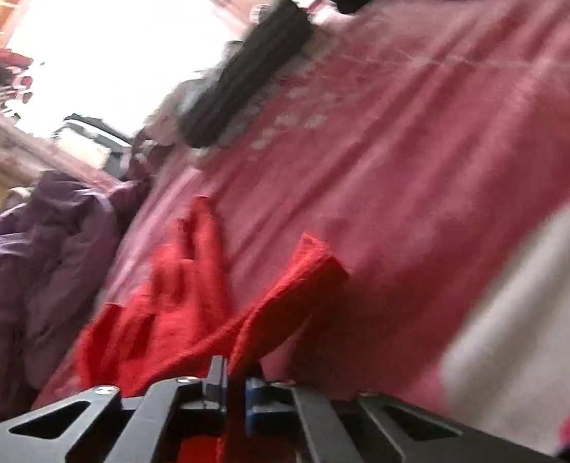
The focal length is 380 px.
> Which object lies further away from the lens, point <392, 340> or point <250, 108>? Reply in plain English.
Point <250, 108> is further.
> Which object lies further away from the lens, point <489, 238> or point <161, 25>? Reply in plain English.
Point <161, 25> is further.
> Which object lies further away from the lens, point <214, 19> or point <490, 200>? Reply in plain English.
Point <214, 19> is further.
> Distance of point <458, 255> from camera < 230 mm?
Yes.
